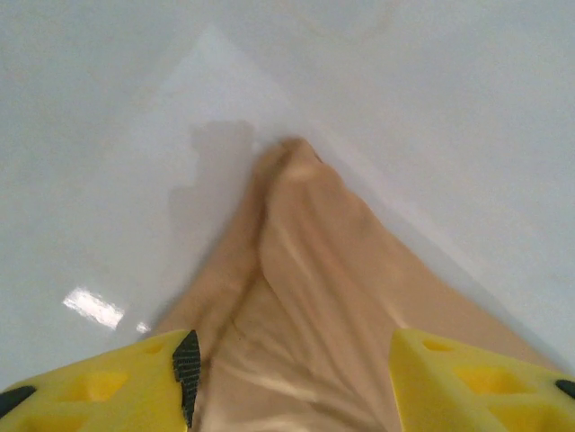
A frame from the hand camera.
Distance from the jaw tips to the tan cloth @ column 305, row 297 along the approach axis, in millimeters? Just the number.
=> 84
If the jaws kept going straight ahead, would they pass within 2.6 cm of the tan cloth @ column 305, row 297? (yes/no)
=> No.
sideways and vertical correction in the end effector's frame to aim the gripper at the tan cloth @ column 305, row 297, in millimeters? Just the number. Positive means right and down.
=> (8, 51)
